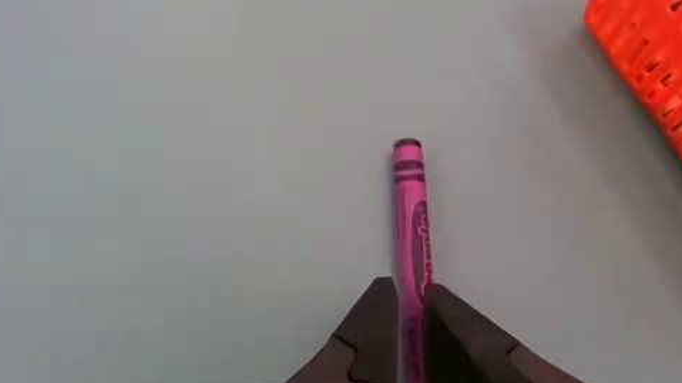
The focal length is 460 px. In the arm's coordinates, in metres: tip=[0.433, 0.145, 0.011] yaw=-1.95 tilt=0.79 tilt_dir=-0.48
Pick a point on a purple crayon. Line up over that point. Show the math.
Purple crayon: at (409, 222)
Spot straight below the gripper: (411, 316)
Gap right in the image: about -0.001 m
Gap up in the image: about 0.022 m
Image right, in the arm's axes = (cos(yaw), sin(yaw)) = (cos(-1.95), sin(-1.95)) = (-0.370, -0.929)
Image up, in the arm's axes = (-sin(yaw), cos(yaw)) = (0.929, -0.370)
Move = gap right * image right + gap up * image up = -0.001 * (-0.370, -0.929) + 0.022 * (0.929, -0.370) = (0.021, -0.007) m
New position = tip + move = (0.433, 0.145) + (0.021, -0.007) = (0.454, 0.138) m
Length of the move = sqrt(0.021^2 + (-0.007)^2) = 0.022 m
Lined up before moving (within 0.02 m)? 0.022 >= 0.02, so no
